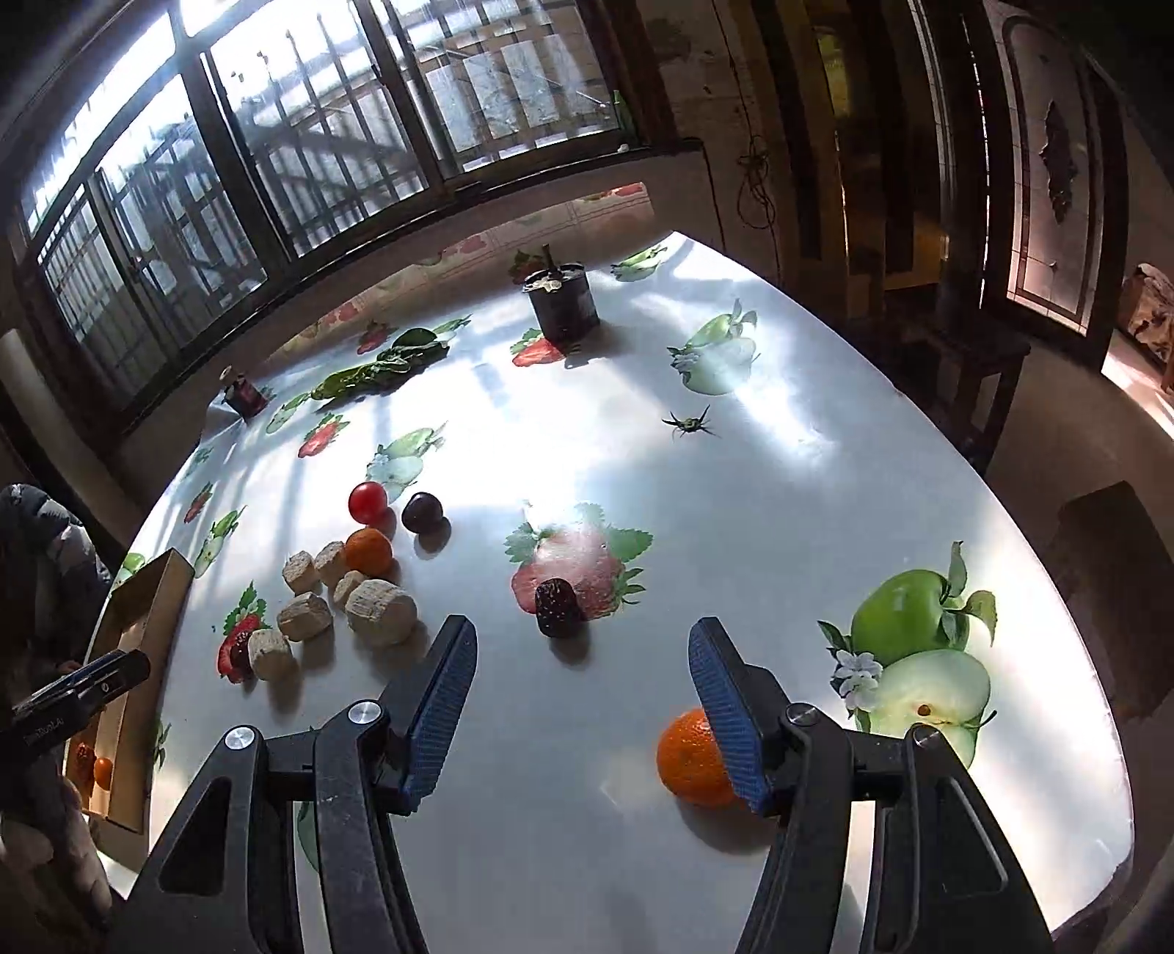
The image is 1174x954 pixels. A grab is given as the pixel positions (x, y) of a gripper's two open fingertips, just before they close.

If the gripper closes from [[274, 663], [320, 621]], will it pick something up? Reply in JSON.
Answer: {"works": false, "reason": "too_narrow"}

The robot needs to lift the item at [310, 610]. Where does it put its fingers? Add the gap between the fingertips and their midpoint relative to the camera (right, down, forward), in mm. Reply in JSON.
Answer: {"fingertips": [[262, 686], [336, 600]], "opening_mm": 77, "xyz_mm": [-169, 83, 223]}

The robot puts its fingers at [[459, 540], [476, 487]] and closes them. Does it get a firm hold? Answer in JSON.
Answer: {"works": false, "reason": "misses"}

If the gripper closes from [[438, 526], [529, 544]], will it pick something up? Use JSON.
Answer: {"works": false, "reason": "misses"}

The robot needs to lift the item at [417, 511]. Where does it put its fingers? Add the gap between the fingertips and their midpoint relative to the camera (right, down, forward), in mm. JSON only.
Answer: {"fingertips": [[393, 517], [470, 522]], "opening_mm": 66, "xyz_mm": [-92, 8, 264]}

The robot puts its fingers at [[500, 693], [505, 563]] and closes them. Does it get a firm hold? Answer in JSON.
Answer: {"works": false, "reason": "misses"}

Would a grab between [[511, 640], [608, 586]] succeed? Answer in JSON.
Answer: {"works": true}

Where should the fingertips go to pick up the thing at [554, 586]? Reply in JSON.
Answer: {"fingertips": [[519, 641], [601, 588]]}

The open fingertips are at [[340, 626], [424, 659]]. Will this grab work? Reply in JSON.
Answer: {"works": false, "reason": "blocked"}

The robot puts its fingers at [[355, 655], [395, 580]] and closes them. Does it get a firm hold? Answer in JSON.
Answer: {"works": true}

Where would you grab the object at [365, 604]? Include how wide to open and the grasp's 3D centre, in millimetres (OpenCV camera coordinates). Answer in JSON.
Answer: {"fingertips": [[371, 674], [409, 571]], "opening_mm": 63, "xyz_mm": [-99, 60, 216]}

